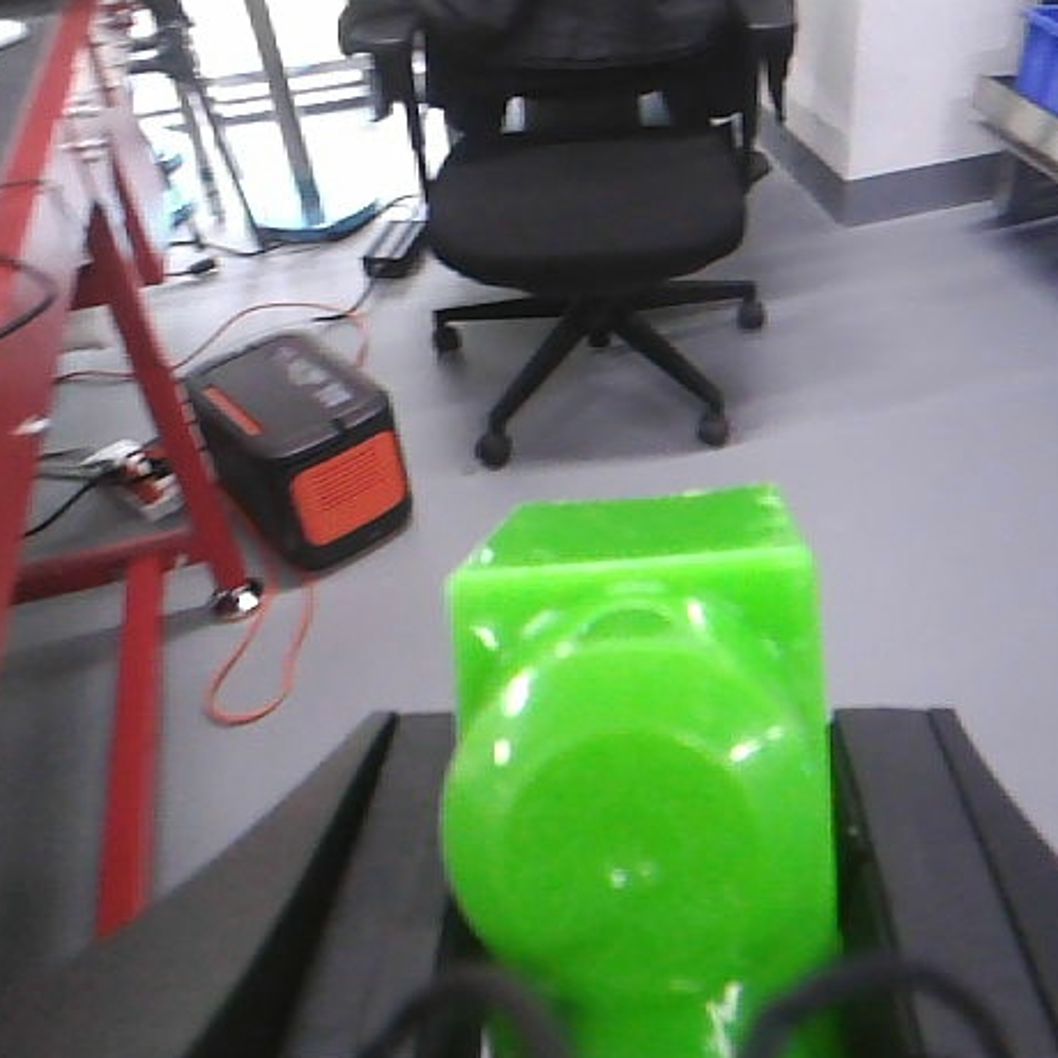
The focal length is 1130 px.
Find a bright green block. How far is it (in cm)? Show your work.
Pixel: (640, 794)
Opposite edges: (447, 790), (828, 771)
Apparent size = √((828 - 447)² + (790 - 771)²) = 381 px
Actual size ≈ 3.0 cm
Distance = focal length × actual size / apparent size = 1130 × 3.0 / 381 = 8.9 cm
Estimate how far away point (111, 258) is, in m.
1.338
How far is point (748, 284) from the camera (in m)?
2.175
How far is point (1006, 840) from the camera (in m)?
0.091
